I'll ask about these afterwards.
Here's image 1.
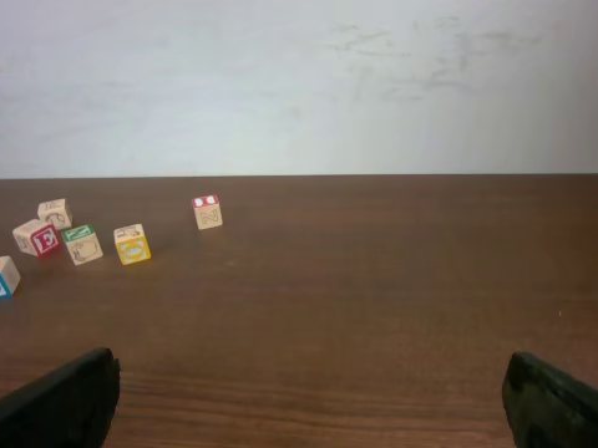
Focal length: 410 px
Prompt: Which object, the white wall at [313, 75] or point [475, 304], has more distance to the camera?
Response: the white wall at [313, 75]

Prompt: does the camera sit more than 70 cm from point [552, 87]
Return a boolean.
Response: false

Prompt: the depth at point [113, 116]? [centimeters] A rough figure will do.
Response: ~62 cm

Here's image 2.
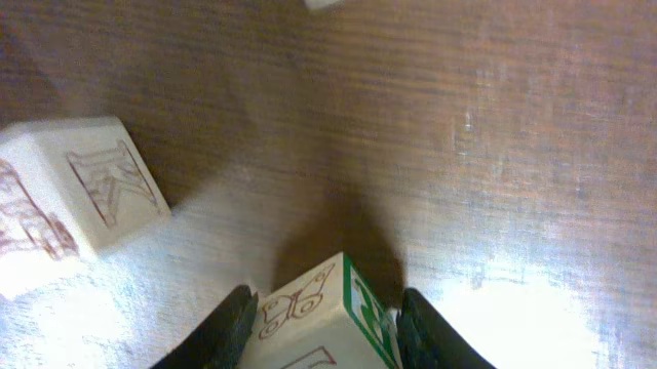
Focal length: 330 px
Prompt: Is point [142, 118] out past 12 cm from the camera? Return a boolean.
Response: false

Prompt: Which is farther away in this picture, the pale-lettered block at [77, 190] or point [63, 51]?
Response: point [63, 51]

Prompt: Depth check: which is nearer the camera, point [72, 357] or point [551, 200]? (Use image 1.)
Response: point [72, 357]

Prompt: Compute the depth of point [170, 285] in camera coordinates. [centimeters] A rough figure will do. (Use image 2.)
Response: ~11 cm

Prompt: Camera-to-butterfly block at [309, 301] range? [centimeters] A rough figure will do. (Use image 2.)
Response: ~8 cm

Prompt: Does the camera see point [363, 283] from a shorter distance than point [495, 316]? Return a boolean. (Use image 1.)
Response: false

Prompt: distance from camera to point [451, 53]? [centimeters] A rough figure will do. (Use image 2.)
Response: ~8 cm

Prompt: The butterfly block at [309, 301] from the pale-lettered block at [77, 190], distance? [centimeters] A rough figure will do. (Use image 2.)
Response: ~6 cm

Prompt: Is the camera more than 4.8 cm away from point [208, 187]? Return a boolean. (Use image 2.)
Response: true

